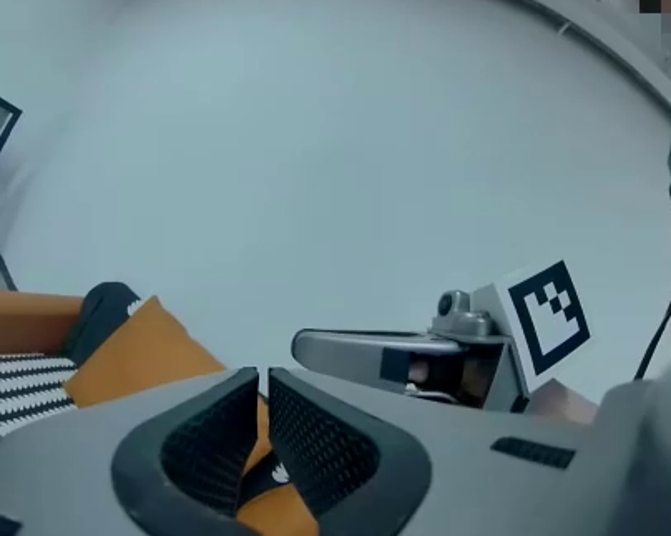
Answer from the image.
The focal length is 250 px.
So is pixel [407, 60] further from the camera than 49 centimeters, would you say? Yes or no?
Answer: Yes.
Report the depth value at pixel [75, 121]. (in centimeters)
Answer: Roughly 80.9 centimeters.
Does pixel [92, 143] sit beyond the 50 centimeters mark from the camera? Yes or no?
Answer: Yes.
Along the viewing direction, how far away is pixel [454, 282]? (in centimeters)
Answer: Roughly 74.0 centimeters.
